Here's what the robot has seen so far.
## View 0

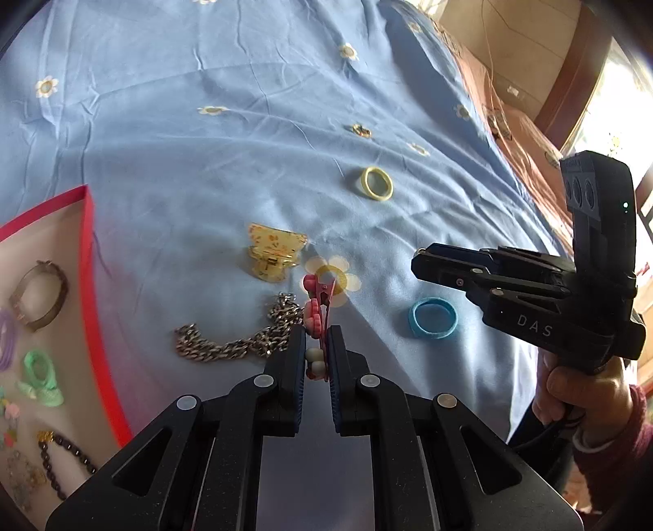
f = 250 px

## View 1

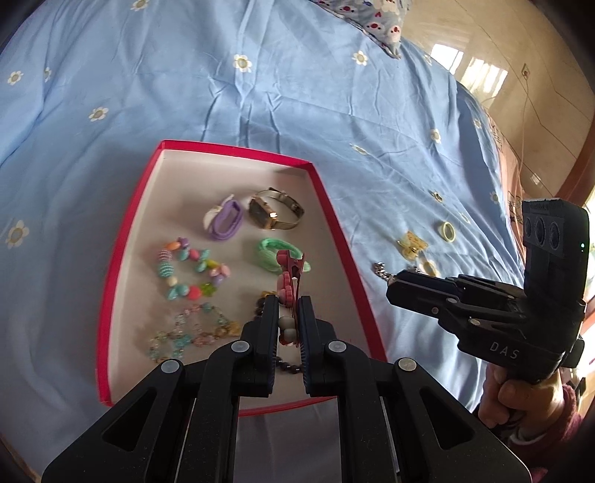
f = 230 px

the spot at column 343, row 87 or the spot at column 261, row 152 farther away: The spot at column 343, row 87.
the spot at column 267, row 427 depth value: 126 mm.
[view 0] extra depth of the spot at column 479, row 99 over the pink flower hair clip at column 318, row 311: 551 mm.
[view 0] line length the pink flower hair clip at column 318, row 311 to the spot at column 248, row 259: 79 mm.
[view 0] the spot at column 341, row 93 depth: 399 mm.
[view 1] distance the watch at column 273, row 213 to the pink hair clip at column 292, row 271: 108 mm.
